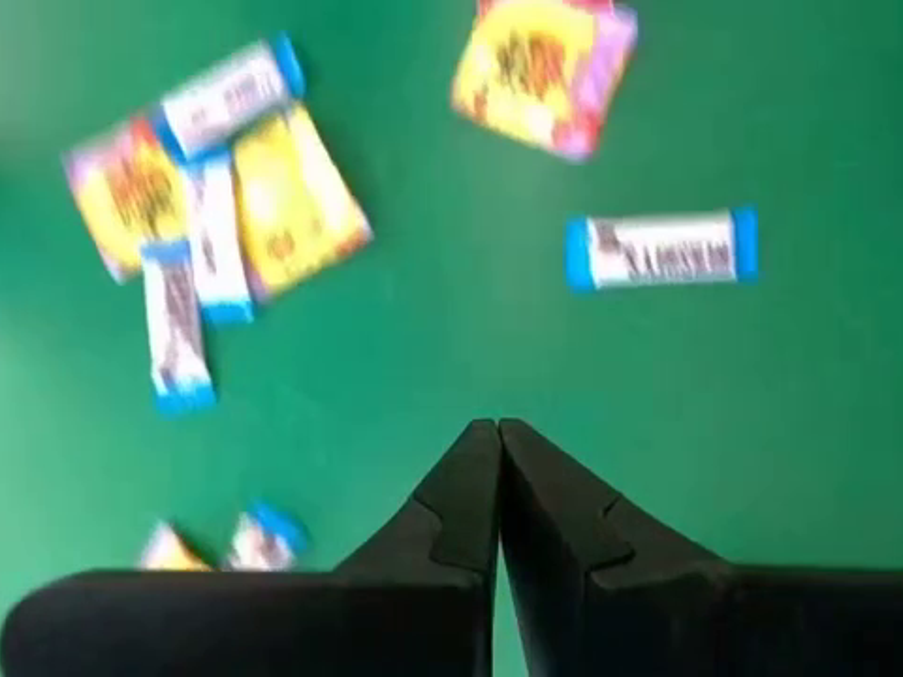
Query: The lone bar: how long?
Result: 9.8 centimeters
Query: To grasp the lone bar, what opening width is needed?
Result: 3.5 centimeters
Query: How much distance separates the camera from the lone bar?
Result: 31.6 centimeters
